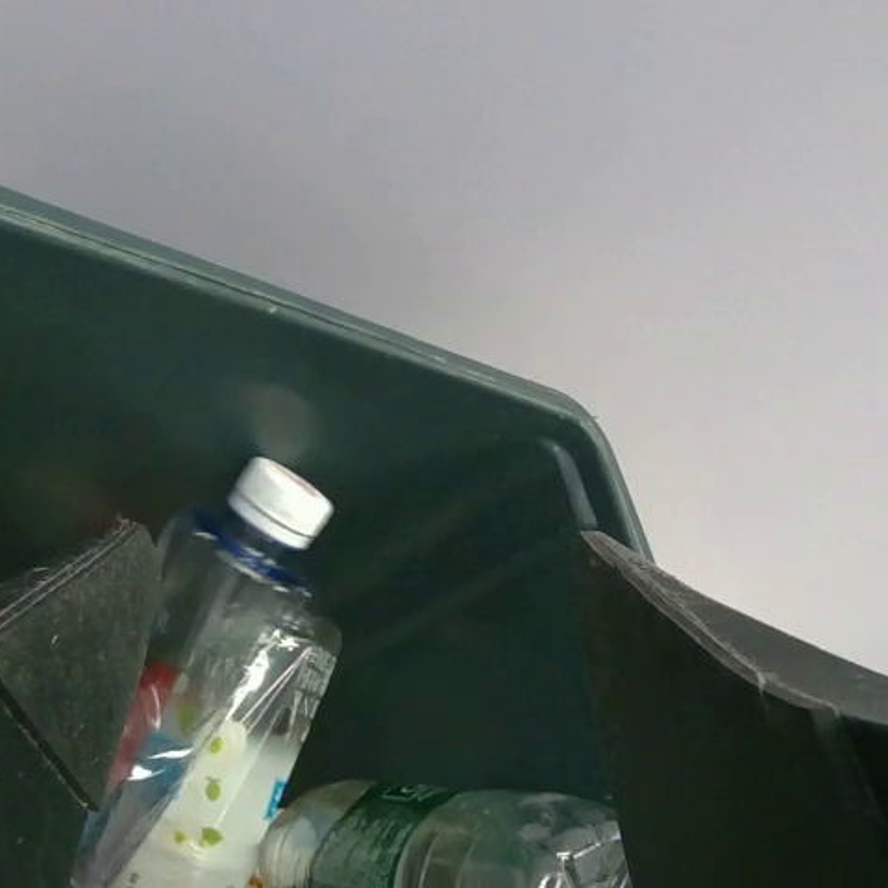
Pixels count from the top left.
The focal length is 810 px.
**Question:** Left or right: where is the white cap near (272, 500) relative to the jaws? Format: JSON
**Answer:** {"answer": "left"}

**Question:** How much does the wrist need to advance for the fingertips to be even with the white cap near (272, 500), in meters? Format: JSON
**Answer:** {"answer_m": 0.095}

